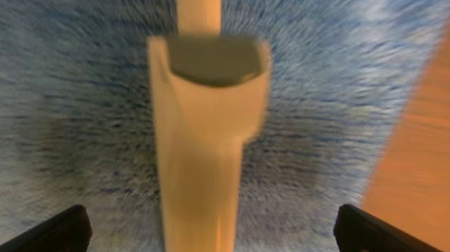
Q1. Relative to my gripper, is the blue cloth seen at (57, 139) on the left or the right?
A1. left

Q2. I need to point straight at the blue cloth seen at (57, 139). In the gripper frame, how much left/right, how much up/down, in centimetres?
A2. 6.0 left, 2.6 up

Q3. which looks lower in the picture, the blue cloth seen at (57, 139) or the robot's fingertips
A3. the robot's fingertips

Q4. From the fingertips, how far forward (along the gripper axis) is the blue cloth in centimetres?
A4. 1.3

